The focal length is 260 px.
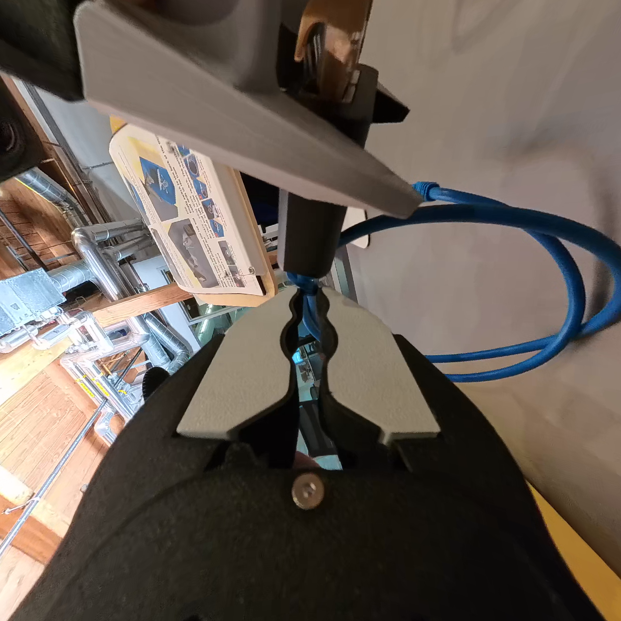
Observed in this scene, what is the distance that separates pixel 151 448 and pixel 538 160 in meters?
0.205

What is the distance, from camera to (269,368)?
0.262 feet

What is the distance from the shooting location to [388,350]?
3.40 inches

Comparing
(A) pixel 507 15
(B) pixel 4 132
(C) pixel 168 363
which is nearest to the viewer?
(B) pixel 4 132

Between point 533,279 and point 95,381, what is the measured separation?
3.479 metres

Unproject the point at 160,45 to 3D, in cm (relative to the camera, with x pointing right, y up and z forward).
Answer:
(-2.2, 3.8, 3.8)

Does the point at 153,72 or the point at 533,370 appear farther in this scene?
the point at 533,370

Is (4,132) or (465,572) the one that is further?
(4,132)

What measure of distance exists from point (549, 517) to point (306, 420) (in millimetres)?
1266

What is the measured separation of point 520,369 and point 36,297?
289.2cm

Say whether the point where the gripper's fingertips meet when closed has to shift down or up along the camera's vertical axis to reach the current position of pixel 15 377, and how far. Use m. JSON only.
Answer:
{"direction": "down", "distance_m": 0.507}

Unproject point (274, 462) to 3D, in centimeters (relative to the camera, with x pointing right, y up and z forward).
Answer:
(-1.4, -5.8, 10.0)

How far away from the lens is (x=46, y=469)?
97.12 inches

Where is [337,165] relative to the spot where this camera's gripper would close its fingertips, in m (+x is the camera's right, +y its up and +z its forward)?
(0.005, 0.018, -0.092)

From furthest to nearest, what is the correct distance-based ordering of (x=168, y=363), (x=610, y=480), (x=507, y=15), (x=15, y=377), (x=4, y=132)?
(x=168, y=363) > (x=15, y=377) > (x=610, y=480) > (x=507, y=15) > (x=4, y=132)

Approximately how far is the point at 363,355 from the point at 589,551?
9.56 inches

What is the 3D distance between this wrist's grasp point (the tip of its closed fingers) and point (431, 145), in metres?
0.163

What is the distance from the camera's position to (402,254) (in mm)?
306

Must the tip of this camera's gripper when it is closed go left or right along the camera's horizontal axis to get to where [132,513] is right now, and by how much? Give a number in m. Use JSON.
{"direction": "left", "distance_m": 0.034}

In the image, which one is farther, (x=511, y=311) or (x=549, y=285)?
(x=511, y=311)

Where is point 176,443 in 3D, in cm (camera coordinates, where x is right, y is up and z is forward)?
(-3.1, -3.1, 6.1)

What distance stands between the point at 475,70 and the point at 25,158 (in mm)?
234

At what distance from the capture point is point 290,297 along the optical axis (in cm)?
11.4

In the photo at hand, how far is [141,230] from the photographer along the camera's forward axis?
3.981 metres

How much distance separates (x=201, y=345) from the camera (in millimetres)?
4504

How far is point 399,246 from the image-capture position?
1.000 feet

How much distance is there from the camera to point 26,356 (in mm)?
2071
